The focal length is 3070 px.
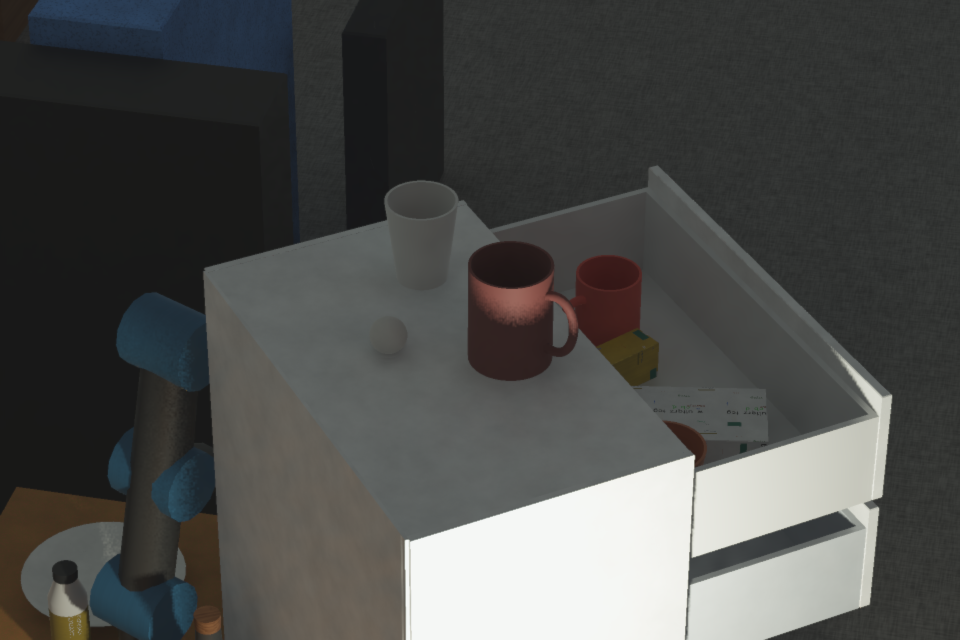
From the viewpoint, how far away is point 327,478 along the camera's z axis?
3.126 meters

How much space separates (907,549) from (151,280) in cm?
136.9

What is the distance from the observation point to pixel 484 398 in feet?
10.322

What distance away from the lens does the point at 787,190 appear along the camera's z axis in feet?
20.166

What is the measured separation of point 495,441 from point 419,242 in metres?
0.281

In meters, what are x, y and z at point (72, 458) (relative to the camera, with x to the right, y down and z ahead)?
(-0.678, 0.230, 5.114)

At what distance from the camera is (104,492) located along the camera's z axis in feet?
16.866

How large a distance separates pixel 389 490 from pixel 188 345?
0.471 meters

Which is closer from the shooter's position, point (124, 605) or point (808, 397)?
point (808, 397)

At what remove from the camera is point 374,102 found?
5597mm

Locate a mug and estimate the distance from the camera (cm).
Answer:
(514, 311), 312.2 cm

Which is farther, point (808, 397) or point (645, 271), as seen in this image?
point (645, 271)

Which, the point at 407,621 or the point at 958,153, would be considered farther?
the point at 958,153

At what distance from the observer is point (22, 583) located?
12.455 feet

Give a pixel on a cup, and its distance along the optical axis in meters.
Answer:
(421, 232), 3.253 meters

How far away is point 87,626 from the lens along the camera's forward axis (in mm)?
3683

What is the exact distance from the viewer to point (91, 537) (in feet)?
12.741

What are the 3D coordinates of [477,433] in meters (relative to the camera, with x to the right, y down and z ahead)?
(-0.003, 0.114, 3.097)

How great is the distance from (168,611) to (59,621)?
0.571ft
